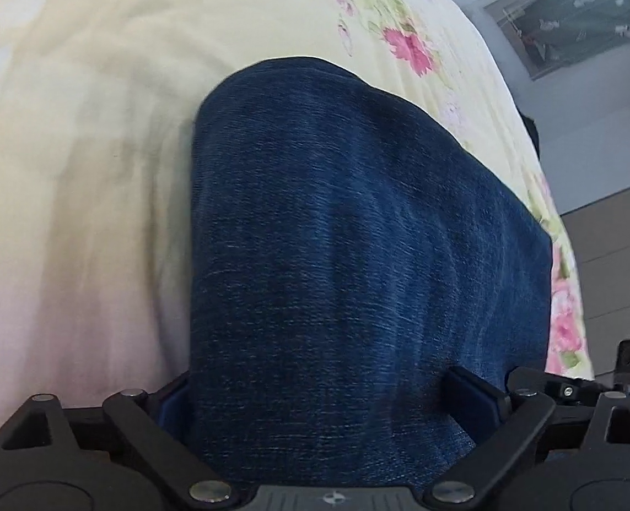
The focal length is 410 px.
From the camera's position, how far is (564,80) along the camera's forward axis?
243.8cm

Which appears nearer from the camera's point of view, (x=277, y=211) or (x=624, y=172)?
(x=277, y=211)

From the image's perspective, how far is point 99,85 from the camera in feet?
0.47

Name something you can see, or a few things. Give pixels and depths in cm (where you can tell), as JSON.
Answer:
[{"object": "curtained window", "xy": [579, 0]}, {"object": "door", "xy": [623, 258], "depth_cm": 244.1}, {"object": "floral bedspread", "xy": [55, 126], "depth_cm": 12.6}]

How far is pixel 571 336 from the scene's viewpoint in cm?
52.3

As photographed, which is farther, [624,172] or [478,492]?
[624,172]

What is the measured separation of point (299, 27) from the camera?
26.6cm

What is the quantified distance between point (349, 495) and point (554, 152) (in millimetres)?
3689

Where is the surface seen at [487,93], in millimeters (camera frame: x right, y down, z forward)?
(290, -280, 623)

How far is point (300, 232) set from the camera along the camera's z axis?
0.12m

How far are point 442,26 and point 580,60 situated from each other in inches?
100.85

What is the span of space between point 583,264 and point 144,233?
10.755 feet

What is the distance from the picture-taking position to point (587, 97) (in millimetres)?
2549

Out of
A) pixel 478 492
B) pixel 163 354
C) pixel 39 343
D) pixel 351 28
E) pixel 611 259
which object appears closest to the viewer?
pixel 478 492

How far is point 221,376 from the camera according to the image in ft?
0.34

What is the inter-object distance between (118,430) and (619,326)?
3186mm

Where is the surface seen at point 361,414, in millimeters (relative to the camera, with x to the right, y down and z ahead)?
(13, 44, 108)

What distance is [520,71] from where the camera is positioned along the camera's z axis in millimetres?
2413
